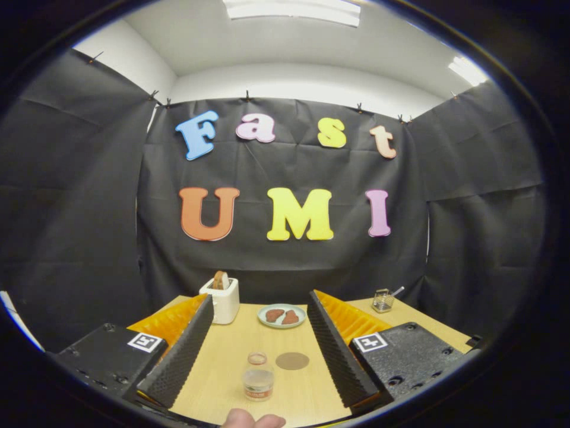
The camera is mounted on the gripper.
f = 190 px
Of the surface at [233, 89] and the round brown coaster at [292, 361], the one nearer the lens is the round brown coaster at [292, 361].
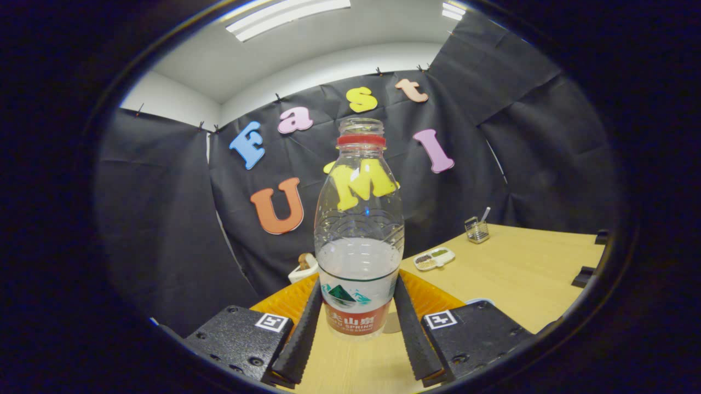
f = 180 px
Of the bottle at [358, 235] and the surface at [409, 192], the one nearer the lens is the bottle at [358, 235].
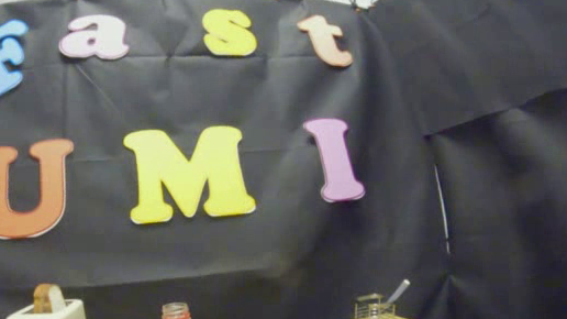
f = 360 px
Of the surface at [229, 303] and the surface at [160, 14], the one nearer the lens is the surface at [229, 303].
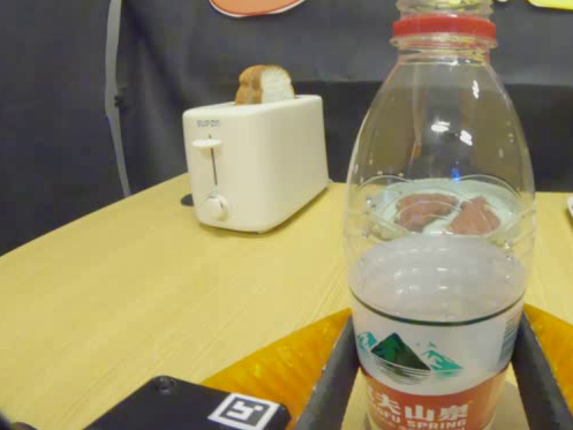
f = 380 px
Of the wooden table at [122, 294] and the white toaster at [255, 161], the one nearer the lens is the wooden table.
